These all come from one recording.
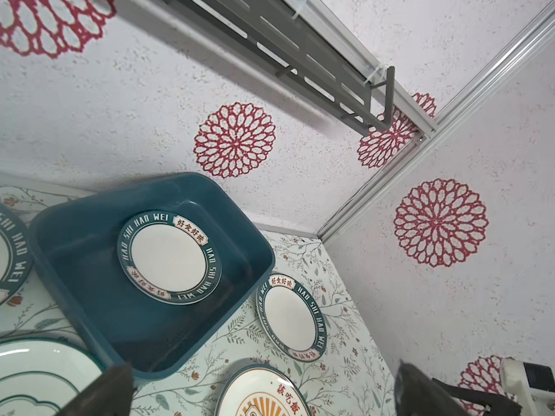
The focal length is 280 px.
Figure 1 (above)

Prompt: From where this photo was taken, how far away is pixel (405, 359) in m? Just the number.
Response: 0.726

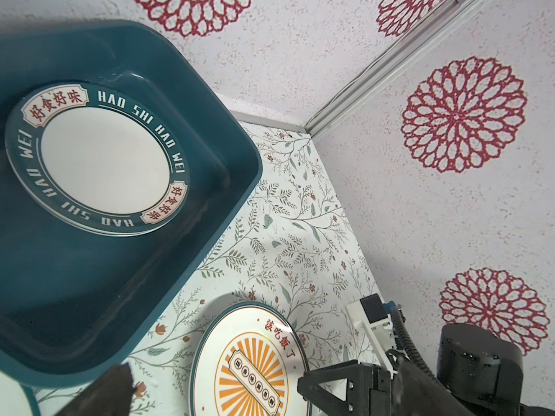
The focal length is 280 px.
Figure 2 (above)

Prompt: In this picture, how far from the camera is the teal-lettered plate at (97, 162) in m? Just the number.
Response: 0.305

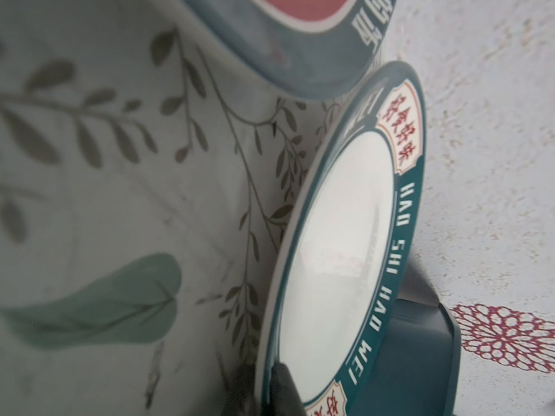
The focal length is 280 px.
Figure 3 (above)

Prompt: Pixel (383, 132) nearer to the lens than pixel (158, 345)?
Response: no

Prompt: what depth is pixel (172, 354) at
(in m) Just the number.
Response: 0.064

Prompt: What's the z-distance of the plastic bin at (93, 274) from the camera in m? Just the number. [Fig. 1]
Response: 0.381

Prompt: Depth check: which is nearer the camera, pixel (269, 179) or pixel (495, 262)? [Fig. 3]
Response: pixel (269, 179)

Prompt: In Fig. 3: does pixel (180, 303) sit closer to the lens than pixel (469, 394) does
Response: yes

